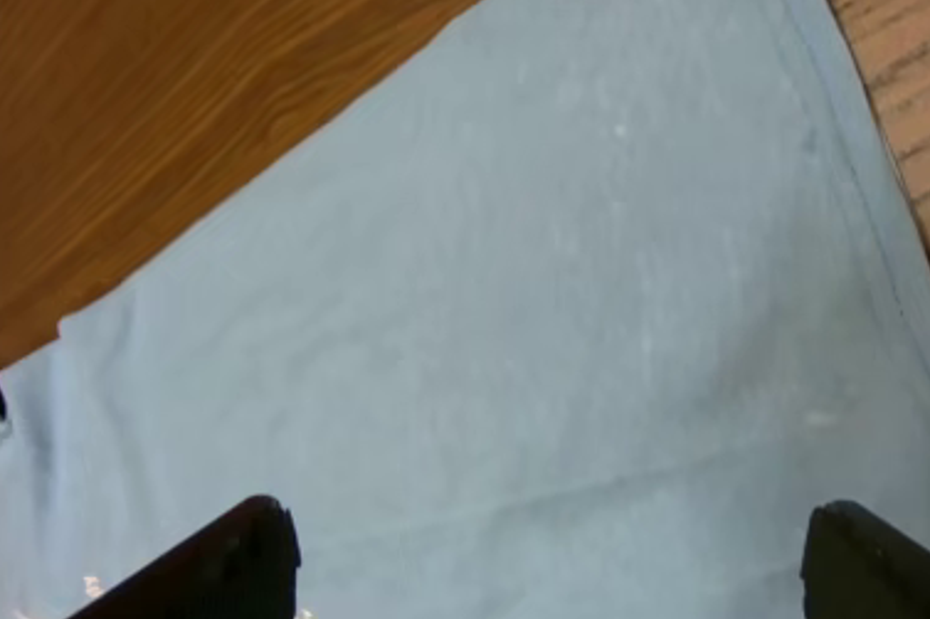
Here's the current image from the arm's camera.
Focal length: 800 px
- Distance of the cloth seen at 546,334 from the lens in inches? Leave out the unit.
= 9.6
